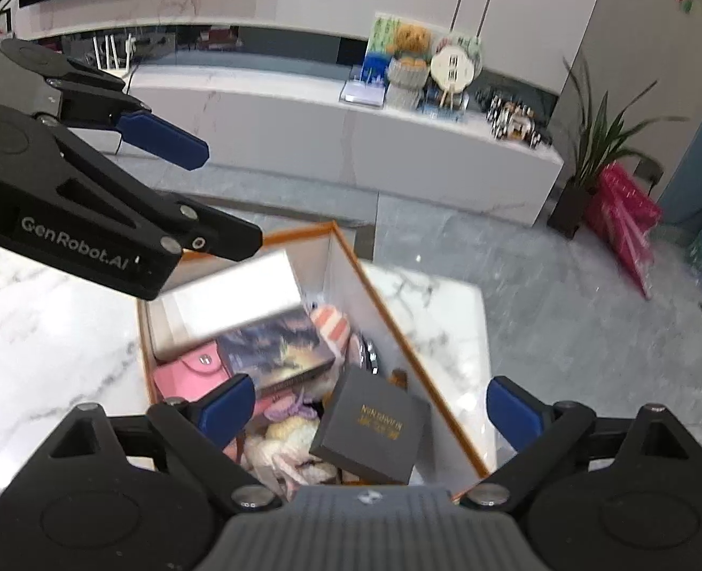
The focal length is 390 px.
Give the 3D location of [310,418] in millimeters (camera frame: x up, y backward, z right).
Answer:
(-111, -324, -35)

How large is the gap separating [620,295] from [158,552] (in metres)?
1.601

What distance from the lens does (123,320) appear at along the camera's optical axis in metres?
0.424

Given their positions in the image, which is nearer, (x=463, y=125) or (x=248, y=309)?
(x=248, y=309)

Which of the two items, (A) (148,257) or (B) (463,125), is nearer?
(A) (148,257)

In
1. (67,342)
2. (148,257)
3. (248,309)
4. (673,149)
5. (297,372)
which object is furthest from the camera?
(673,149)

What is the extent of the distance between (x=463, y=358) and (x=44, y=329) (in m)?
0.527

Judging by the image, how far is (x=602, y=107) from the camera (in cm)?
115.2

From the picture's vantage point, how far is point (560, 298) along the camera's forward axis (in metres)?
1.194

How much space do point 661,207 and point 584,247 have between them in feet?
2.180

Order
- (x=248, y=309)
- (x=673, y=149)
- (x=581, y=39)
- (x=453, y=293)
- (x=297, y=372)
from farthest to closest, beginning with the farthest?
(x=673, y=149), (x=581, y=39), (x=453, y=293), (x=248, y=309), (x=297, y=372)

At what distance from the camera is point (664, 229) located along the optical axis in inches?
63.82

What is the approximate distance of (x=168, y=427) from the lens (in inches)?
3.04

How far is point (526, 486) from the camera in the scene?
5.9cm

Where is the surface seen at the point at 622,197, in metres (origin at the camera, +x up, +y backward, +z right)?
(0.371, -1.369, 1.131)

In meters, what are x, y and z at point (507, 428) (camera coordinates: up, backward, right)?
(-0.043, -0.108, 0.046)

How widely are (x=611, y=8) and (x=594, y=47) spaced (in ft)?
0.622

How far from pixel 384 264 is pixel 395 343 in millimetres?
835

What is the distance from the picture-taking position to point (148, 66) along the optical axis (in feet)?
4.282

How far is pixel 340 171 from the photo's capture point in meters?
1.374

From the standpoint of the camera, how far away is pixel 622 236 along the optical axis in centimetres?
129.7

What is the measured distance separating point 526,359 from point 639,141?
119.9cm

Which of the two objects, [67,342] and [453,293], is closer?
[67,342]
